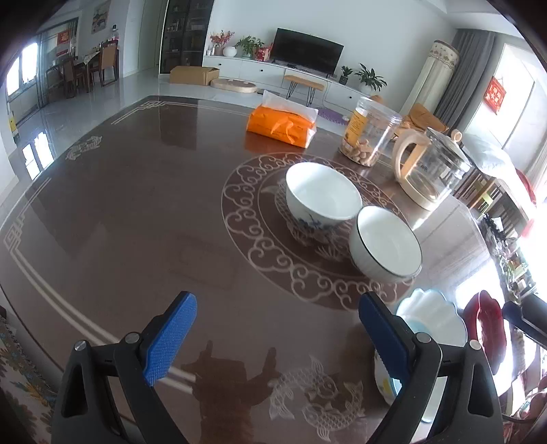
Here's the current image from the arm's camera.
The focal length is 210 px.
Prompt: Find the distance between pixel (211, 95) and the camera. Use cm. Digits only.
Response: 189.5

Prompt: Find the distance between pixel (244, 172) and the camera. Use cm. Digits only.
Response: 34.4

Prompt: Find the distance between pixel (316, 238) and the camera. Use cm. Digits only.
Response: 29.3

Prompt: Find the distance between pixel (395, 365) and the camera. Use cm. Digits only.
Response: 6.4

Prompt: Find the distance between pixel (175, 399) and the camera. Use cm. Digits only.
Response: 13.5

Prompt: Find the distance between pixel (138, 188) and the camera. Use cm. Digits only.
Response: 27.1

